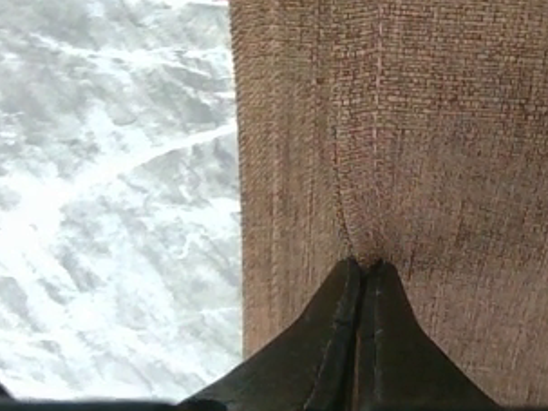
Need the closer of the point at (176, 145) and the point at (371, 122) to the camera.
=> point at (371, 122)
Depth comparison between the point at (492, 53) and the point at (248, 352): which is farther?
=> point at (248, 352)
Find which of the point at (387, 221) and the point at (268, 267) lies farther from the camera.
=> point at (268, 267)
